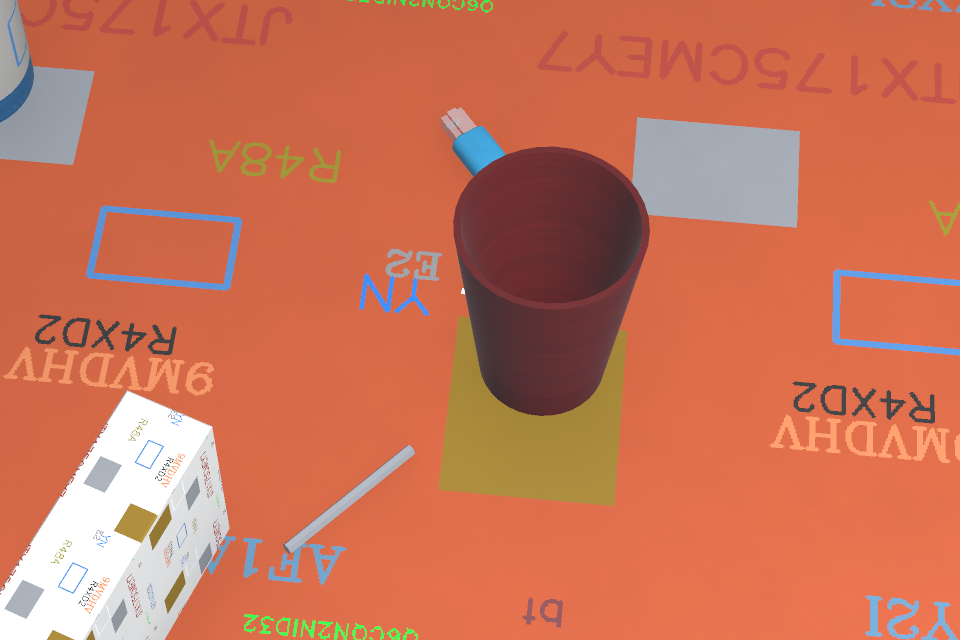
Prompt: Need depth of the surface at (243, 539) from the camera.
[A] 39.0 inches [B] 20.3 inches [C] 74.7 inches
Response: [A] 39.0 inches

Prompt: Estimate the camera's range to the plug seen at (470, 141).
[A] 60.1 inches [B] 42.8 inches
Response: [B] 42.8 inches

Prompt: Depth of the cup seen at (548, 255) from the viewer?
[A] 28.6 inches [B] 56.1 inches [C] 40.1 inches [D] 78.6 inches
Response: [C] 40.1 inches

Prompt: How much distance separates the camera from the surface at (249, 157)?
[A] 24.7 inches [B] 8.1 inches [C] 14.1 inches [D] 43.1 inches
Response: [D] 43.1 inches

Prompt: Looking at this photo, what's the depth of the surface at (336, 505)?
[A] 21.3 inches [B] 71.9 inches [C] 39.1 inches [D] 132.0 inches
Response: [C] 39.1 inches

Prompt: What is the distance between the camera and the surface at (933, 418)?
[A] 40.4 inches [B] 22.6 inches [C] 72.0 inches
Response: [A] 40.4 inches

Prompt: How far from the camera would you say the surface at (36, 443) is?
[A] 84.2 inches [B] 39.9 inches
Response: [B] 39.9 inches

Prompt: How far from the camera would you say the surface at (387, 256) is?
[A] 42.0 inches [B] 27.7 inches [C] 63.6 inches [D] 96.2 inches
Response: [A] 42.0 inches

